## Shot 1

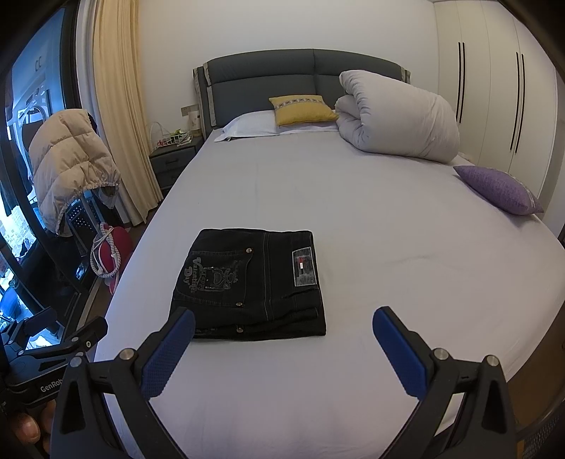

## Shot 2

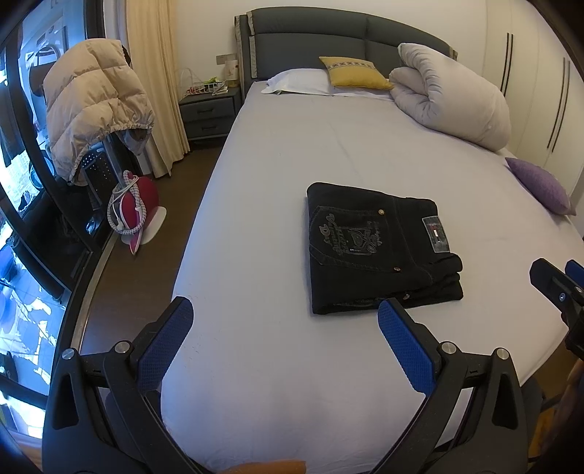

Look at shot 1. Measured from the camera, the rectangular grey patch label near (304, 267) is 367 mm away.
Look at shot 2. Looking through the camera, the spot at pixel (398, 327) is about 87 mm away.
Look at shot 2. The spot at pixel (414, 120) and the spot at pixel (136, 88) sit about 1284 mm from each other.
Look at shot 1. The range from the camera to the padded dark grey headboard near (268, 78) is 1401 mm.
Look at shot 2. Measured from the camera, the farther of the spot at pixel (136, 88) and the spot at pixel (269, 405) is the spot at pixel (136, 88).
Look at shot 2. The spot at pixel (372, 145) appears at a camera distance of 538 mm.
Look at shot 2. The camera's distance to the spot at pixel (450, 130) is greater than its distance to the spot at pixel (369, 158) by 246 mm.
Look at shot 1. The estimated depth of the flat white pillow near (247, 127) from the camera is 1273 mm.
